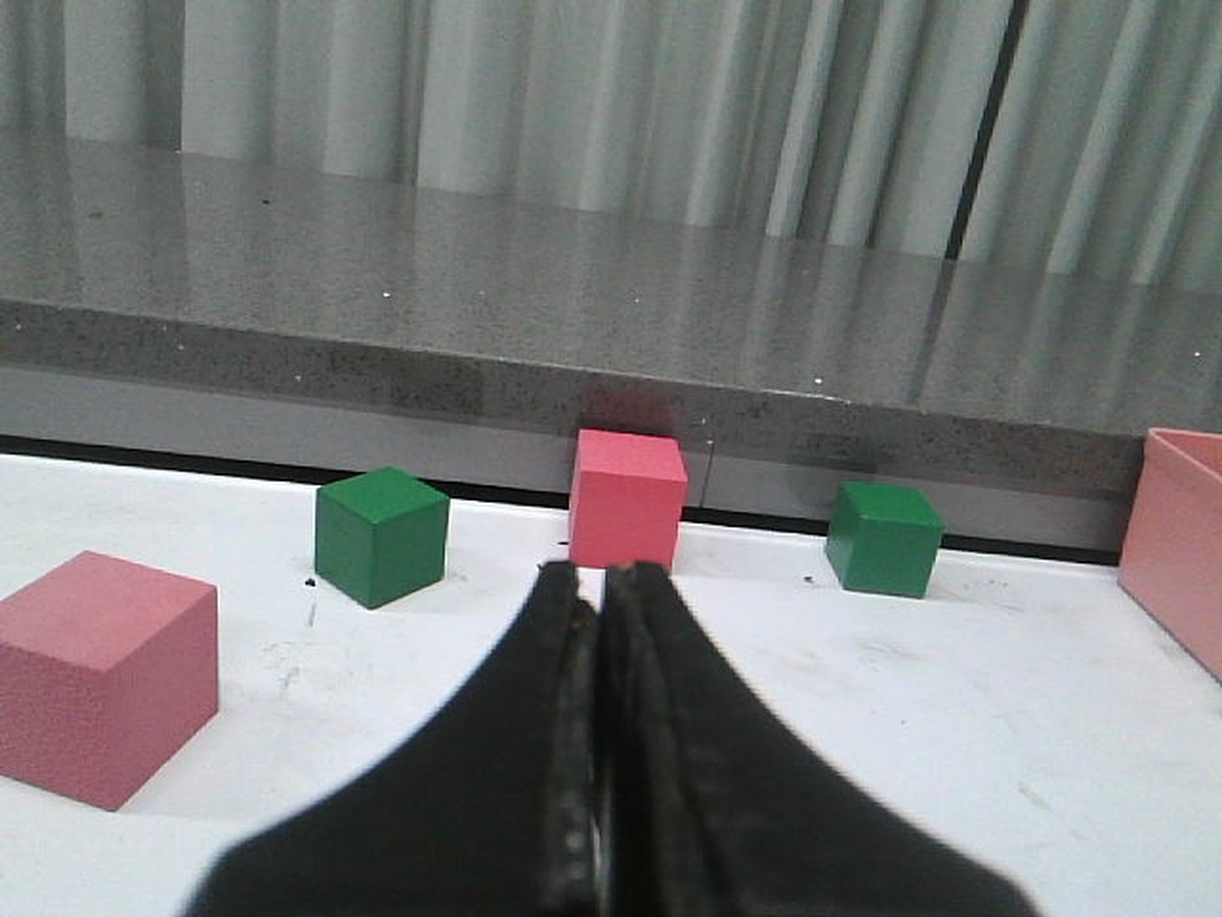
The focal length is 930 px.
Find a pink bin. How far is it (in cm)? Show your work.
Location: (1173, 543)
Edge pixels: (1170, 430), (1170, 631)
Apparent span = 631 - 430 = 201 px
True span ≈ 12.3 cm
Depth = focal length · true span / apparent span = 930 · 12.3 / 201 = 56.9 cm
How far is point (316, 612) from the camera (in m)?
0.453
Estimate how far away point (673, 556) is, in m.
0.552
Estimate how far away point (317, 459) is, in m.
0.583
